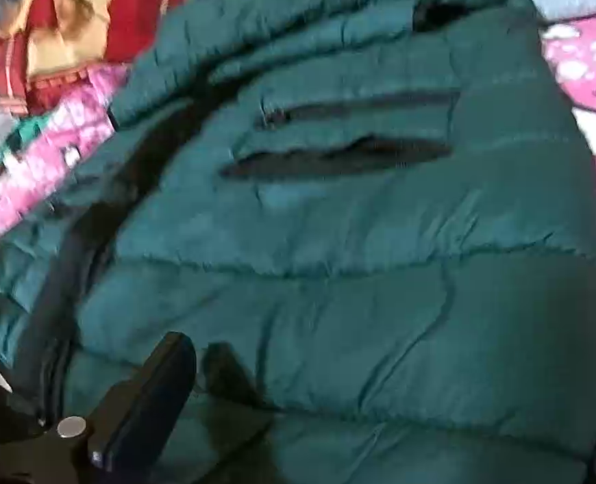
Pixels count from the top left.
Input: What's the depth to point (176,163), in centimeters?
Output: 24.2 centimeters
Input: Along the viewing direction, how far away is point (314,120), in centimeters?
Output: 19.9 centimeters
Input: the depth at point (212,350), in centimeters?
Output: 12.8 centimeters
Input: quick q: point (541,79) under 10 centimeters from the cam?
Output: No
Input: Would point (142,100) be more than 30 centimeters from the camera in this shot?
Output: Yes
